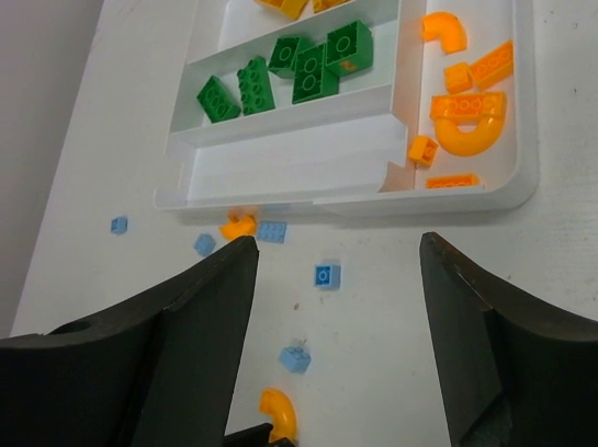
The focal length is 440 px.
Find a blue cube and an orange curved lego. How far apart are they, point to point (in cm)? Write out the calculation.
Blue cube: at (296, 359), depth ≈ 29.9 cm
Orange curved lego: at (442, 25), depth ≈ 30.3 cm
Gap in the image plane ≈ 25.4 cm
Depth gap = 30.3 - 29.9 = 0.4 cm
Total distance = √(gap in the image plane² + depth gap²) = √(25.4² + 0.4²) = 25.4 cm
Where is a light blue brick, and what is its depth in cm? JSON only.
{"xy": [271, 232], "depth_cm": 36.0}
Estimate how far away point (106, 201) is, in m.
0.545
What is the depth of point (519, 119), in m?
0.221
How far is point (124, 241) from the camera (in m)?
0.495
